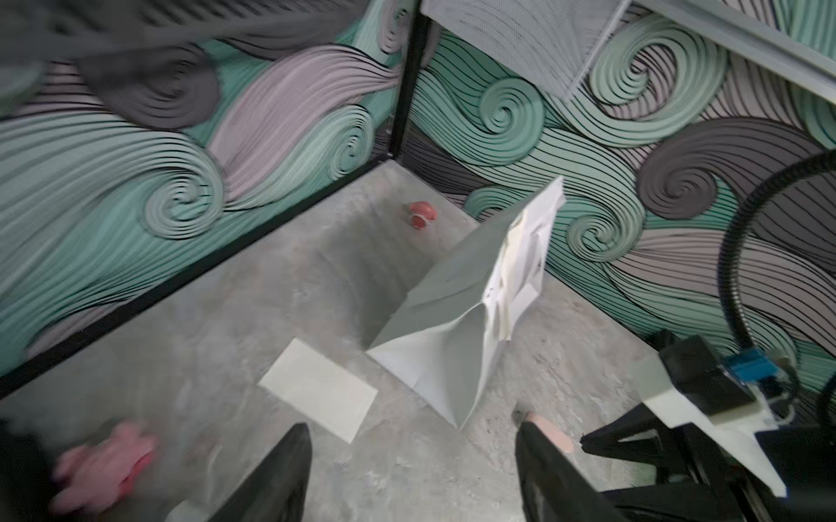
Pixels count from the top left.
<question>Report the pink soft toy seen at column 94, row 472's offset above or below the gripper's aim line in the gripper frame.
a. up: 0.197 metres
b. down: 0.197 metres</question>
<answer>b</answer>
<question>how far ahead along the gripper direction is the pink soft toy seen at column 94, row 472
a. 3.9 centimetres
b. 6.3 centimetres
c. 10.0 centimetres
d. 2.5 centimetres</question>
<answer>c</answer>
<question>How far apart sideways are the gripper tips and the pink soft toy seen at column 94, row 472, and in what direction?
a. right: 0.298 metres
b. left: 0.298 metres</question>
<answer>b</answer>
